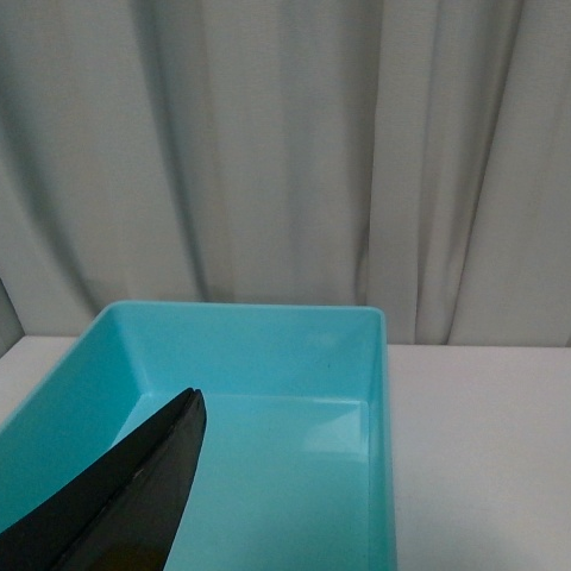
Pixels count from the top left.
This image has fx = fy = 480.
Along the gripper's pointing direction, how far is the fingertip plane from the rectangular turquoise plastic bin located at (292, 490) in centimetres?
16.9 cm
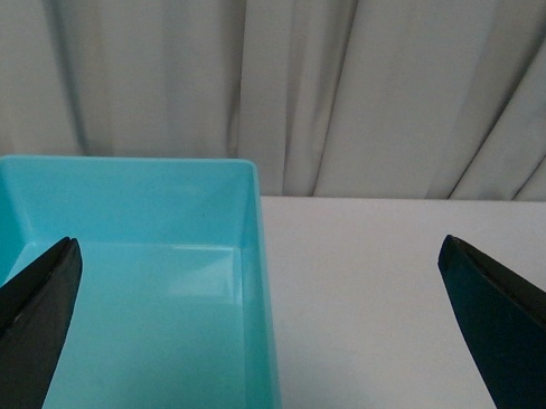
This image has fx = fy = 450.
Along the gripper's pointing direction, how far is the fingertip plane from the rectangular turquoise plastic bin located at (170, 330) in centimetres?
17.1 cm
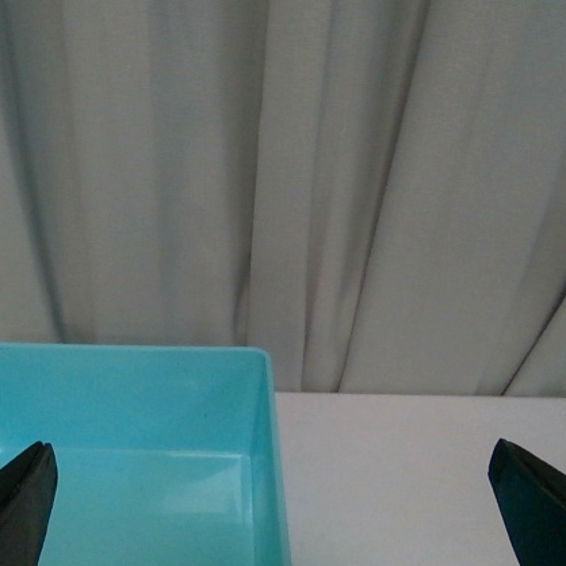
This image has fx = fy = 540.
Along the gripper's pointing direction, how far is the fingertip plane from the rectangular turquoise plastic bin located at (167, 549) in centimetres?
17.5 cm
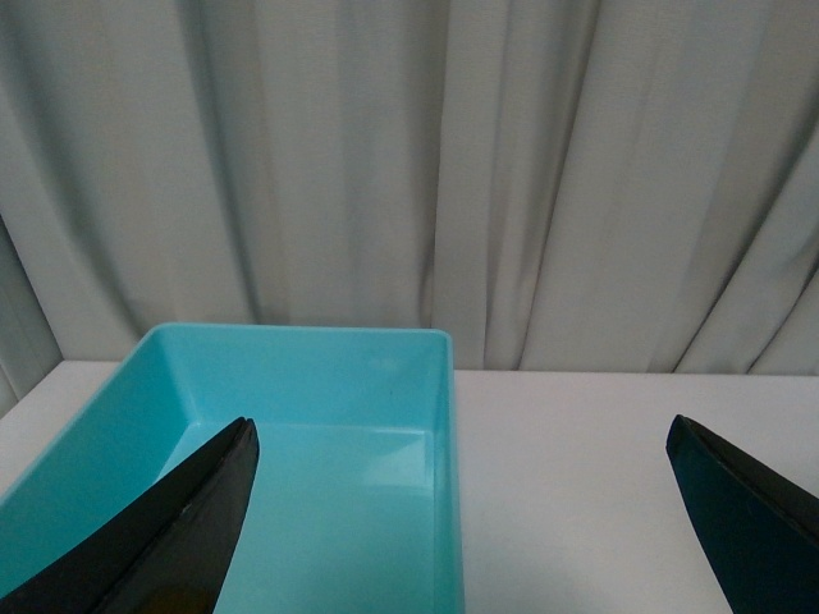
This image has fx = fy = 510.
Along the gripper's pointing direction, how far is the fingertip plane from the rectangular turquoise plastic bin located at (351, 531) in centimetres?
16.5 cm
